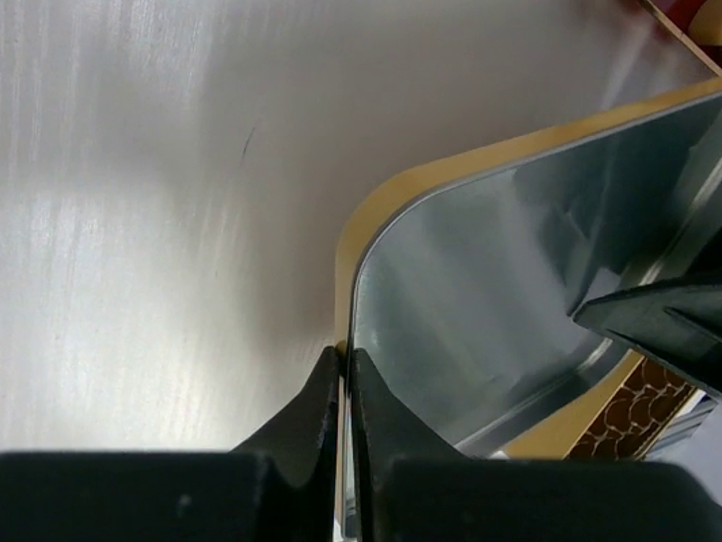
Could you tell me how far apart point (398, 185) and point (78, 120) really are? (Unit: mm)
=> Approx. 87 mm
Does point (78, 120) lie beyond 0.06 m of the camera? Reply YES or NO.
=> YES
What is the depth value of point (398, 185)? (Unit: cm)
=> Approx. 12.6 cm
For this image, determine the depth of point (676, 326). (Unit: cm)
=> Approx. 23.7 cm
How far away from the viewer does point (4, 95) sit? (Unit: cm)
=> Approx. 12.9 cm
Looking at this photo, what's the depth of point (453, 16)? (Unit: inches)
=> Approx. 7.3 in
